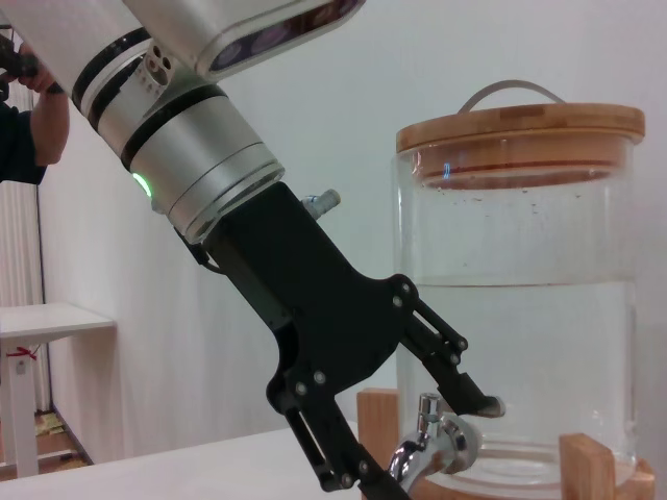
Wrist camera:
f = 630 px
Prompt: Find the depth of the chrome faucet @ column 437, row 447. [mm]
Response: Roughly 351 mm

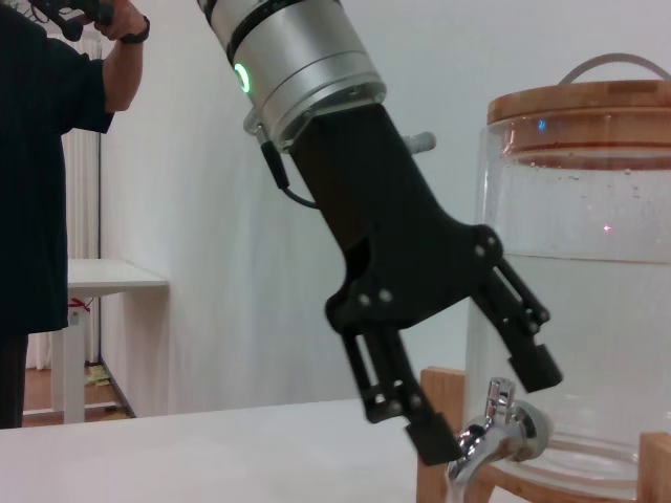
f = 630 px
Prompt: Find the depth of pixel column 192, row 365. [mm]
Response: Roughly 1559 mm

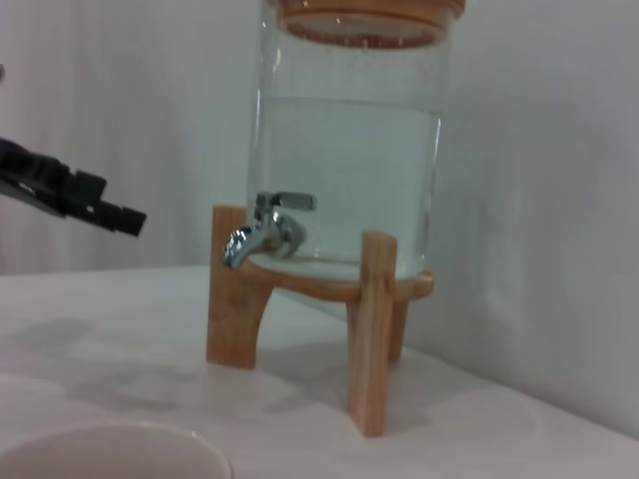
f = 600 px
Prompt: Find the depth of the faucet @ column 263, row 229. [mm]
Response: Roughly 423 mm

